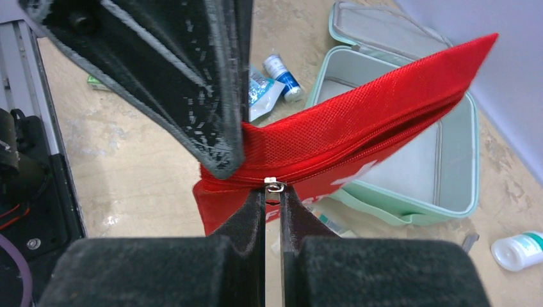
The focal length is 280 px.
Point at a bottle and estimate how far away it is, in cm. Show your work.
Pixel: (517, 251)
Endpoints: (515, 236), (524, 267)
Size in pixels = √((524 - 515)² + (267 - 236)²) = 32 px
Physical size ≈ 4.4 cm
Distance = focal length × physical size / size in pixels = 280 × 4.4 / 32 = 38.5 cm
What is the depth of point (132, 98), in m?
0.100
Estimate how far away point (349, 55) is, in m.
0.445
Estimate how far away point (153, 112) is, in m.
0.101
